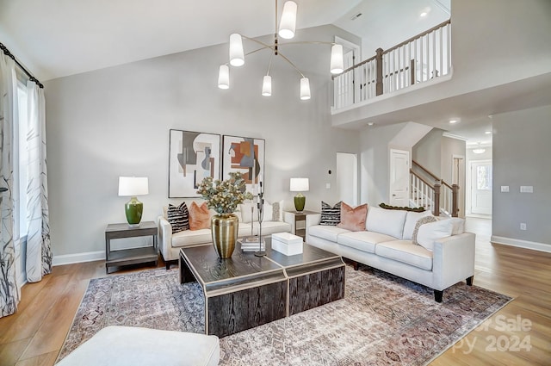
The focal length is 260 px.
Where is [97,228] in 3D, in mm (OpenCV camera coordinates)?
(-2592, 665, 3748)

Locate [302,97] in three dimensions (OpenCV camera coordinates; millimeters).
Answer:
(331, -1039, 3135)

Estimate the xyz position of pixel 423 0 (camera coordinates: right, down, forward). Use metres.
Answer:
(3.13, -3.87, 5.45)

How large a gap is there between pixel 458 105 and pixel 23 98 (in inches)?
235

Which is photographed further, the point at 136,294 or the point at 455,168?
the point at 455,168

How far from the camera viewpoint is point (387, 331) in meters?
2.04

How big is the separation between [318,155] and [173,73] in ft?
11.0

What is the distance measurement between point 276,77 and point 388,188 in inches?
139

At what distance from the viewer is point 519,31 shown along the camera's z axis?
2.98 m

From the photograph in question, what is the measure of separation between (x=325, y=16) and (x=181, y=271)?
5.35 m

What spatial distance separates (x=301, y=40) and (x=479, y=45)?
11.3 ft

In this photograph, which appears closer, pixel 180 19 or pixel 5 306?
pixel 5 306

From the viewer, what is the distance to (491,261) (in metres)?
3.83

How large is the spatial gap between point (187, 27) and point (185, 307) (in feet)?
10.8

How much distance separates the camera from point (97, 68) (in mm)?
3635

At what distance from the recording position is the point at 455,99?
3.84 meters

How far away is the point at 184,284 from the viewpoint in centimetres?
289

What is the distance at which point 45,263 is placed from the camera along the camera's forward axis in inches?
125

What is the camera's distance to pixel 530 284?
2969mm

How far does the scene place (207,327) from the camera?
1873 mm

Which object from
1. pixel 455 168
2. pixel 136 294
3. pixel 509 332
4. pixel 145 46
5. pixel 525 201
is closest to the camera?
pixel 509 332

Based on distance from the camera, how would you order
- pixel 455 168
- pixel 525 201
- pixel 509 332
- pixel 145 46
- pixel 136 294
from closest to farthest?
pixel 509 332 → pixel 136 294 → pixel 145 46 → pixel 525 201 → pixel 455 168
